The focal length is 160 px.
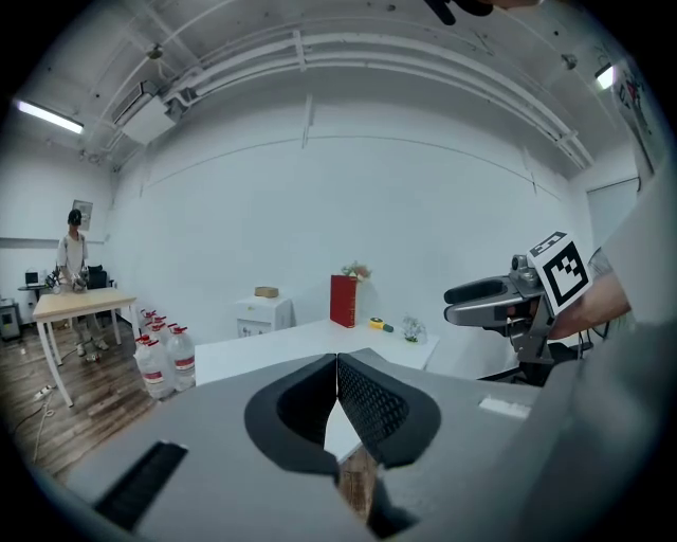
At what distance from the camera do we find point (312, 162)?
114.3cm

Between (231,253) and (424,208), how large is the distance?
162.0cm

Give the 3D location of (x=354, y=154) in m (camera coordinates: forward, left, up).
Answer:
(1.117, -0.143, 0.947)

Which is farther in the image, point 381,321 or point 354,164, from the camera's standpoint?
point 354,164

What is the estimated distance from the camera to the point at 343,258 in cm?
114.3

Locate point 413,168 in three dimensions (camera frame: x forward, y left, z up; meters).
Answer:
(1.085, -0.611, 0.824)

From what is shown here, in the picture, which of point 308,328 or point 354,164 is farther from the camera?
point 354,164

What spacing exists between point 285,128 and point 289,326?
175.4cm

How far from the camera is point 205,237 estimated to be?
4.063ft

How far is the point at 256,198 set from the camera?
1.185 m

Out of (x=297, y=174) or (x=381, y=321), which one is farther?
(x=297, y=174)

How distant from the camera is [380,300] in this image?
1.130 metres

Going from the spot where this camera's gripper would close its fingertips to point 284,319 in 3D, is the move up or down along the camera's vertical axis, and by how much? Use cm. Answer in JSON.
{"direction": "down", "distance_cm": 27.6}

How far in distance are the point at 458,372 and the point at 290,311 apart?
62.20 inches

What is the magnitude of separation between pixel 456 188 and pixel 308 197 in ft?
4.014

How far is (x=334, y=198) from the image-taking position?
1.137 meters

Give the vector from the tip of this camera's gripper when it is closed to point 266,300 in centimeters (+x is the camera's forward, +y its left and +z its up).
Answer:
(85.4, 46.5, -13.5)

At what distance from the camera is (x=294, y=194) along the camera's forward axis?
1.159 meters

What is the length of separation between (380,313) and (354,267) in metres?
0.443

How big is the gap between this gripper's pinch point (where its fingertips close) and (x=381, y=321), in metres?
0.801

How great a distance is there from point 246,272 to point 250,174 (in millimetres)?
877

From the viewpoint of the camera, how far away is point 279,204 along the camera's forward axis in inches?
46.07

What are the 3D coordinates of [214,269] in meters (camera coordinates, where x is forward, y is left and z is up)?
(1.238, 1.116, 0.013)

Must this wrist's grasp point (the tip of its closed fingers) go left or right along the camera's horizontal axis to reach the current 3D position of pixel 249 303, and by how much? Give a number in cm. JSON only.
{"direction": "left", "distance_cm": 55.0}

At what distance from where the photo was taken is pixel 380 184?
1.110m
